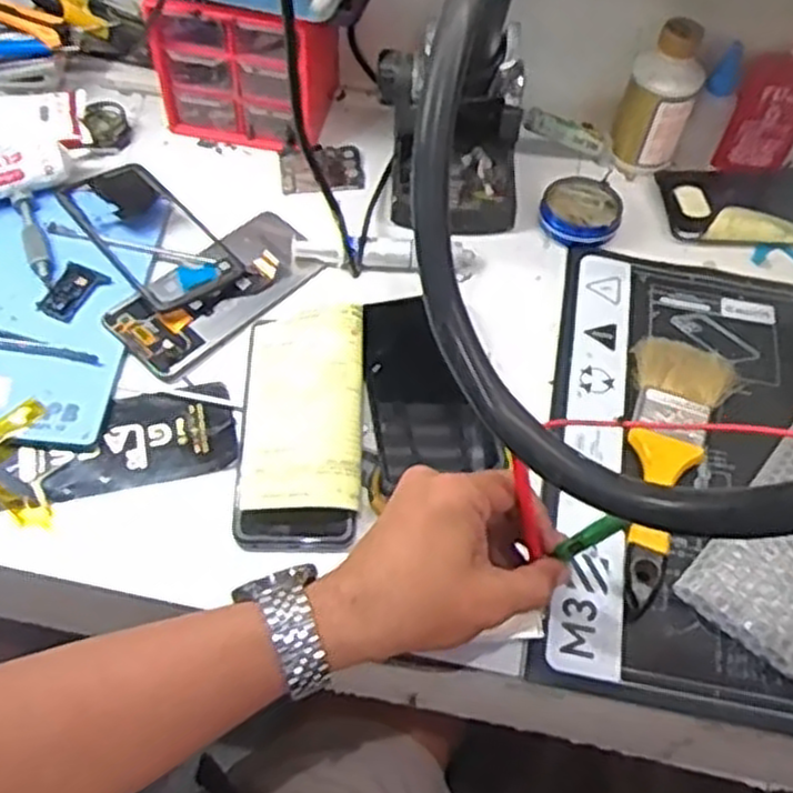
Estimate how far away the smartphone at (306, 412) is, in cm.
54.0
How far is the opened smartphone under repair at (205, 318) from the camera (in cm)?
60.8
